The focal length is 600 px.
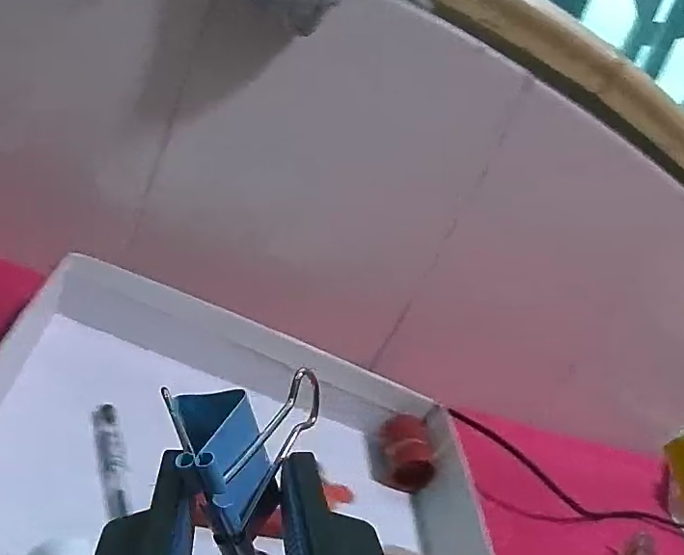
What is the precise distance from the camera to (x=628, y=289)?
1.515 feet

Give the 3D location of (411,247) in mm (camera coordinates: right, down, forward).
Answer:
(47, -21, 399)

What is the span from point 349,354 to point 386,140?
6.23 inches

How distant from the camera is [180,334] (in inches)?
13.11

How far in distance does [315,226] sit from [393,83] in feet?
0.34

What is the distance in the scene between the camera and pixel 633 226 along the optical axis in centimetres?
43.3

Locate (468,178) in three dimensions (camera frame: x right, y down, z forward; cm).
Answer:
(8.4, -6.5, 38.3)

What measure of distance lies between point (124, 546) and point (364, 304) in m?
0.34

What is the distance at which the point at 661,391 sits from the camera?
53.7 cm

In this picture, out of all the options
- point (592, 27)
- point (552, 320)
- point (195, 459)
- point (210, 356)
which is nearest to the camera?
point (195, 459)

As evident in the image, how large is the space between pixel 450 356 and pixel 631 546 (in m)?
0.21

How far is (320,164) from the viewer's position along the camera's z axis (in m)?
0.36

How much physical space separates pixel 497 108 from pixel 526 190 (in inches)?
2.50

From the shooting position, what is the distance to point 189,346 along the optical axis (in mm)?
337

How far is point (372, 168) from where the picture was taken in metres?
0.37

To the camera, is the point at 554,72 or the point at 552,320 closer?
the point at 554,72

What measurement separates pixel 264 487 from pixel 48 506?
158mm

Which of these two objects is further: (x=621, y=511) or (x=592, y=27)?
(x=592, y=27)

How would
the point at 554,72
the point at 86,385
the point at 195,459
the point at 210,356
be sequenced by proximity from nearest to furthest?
the point at 195,459
the point at 86,385
the point at 210,356
the point at 554,72

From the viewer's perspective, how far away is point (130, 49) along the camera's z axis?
29.9cm

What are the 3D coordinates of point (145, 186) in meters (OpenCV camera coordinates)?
(-0.116, -0.056, 0.339)

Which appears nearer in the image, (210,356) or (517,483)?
(210,356)

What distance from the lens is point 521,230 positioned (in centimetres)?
41.1
